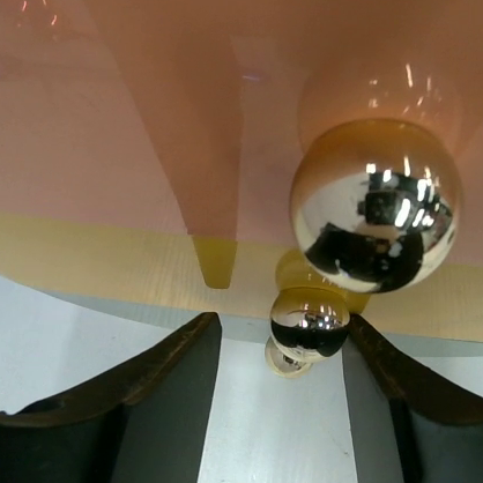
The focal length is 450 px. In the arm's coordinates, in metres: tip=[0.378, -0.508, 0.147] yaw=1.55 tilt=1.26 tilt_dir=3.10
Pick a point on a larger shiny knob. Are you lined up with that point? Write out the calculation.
Larger shiny knob: at (377, 184)
Where the gripper would land if it went straight down: (280, 323)
Offset right in the image ≈ 0.009 m
Offset up in the image ≈ -0.005 m (as if seen from straight overhead; perspective puts the point's pixel above the landing spot)
Image right, in the arm's axes = (cos(yaw), sin(yaw)) = (cos(1.55), sin(1.55)) = (0.021, 1.000)
Image up, in the arm's axes = (-sin(yaw), cos(yaw)) = (-1.000, 0.021)
Move = offset right × image right + offset up × image up = 0.009 × (0.021, 1.000) + (-0.005) × (-1.000, 0.021) = (0.005, 0.009) m
Goal = tip + move = (0.378, -0.508) + (0.005, 0.009) = (0.383, -0.499) m
Distance to move = √(0.005² + 0.009²) = 0.010 m
Lined up (within 0.02 m)? 0.010 < 0.02, so yes
